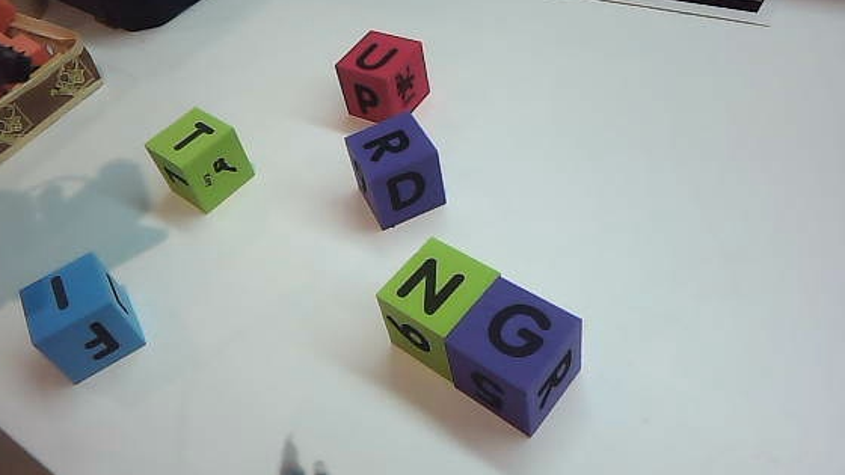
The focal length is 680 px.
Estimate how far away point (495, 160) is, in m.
0.50
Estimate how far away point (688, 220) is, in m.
0.43
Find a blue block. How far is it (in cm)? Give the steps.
Pixel: (82, 320)
Edge pixels: (55, 272), (105, 365)
Apparent size = sqrt((105 - 55)^2 + (365 - 272)^2) = 106 px
Physical size ≈ 6.8 cm
Depth = focal length * physical size / apparent size = 680 * 6.8 / 106 = 43.6 cm
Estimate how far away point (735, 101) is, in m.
0.49
